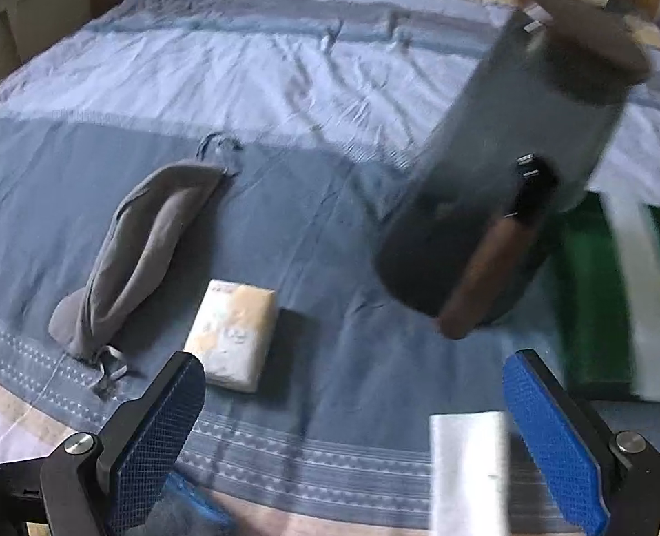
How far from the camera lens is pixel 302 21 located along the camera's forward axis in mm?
731

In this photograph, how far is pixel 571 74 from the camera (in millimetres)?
163

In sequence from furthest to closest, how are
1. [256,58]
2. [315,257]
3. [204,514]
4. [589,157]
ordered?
[256,58], [315,257], [204,514], [589,157]

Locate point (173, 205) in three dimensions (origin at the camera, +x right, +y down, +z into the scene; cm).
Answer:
(-14.0, -5.4, 36.5)

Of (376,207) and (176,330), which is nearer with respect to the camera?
(176,330)

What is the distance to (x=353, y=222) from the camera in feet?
1.288

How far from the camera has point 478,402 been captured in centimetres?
28.8

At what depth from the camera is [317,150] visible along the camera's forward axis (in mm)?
459

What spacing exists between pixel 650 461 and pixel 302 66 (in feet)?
2.089

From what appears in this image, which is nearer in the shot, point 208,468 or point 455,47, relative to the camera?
point 208,468

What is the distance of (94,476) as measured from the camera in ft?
0.223

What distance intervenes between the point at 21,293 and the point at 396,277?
13.19 inches

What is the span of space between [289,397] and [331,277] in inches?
4.29

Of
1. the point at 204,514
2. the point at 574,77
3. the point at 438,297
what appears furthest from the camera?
the point at 438,297

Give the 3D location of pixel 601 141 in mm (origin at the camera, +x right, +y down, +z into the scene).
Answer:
(145, -66, 192)

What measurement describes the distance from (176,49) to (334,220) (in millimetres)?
489

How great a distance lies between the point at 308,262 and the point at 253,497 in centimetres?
19.4

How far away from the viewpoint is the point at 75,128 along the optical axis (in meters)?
0.486

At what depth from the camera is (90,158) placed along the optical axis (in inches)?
17.53

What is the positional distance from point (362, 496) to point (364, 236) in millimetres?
221

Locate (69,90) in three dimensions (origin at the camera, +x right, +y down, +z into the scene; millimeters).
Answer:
(-421, -273, 556)

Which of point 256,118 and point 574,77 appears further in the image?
point 256,118

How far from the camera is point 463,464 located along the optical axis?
22.9 cm
